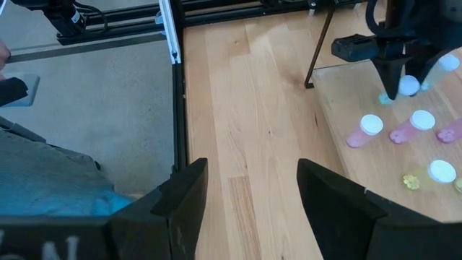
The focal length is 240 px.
Is the small pale yellowish bottle near (435, 175) closer to the image's right edge than to its left edge?
a: yes
b: no
a

To move the small pale yellowish bottle near (435, 175) off the picture by the shortest route, should it be slid left or right?
a: left
b: right
b

